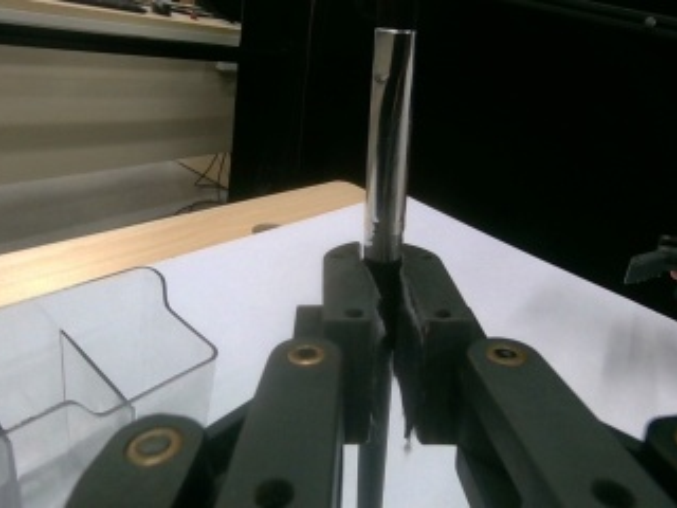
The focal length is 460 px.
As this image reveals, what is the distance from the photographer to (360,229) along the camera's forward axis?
22.41 inches

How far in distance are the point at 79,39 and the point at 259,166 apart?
71.5cm

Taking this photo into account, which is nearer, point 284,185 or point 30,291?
point 30,291

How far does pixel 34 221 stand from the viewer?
1.536 m

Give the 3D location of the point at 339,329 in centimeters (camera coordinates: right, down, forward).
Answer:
(0.0, 1.3, 7.8)

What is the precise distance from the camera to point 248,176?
1584mm

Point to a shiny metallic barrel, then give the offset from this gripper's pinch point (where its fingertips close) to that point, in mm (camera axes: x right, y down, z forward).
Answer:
(388,138), offset (1, -29, -28)

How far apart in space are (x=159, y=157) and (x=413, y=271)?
1842mm

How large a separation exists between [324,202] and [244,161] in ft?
3.095

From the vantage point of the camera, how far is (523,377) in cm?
6.6

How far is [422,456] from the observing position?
0.955 feet

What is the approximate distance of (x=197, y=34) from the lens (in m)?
1.570

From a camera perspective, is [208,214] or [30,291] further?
[208,214]

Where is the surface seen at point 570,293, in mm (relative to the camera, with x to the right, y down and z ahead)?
(275, 46, 546)

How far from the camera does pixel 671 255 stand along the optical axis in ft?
1.336

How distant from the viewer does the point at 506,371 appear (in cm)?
6.7

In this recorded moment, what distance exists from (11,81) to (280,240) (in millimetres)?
1197

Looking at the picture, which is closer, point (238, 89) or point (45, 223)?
point (238, 89)
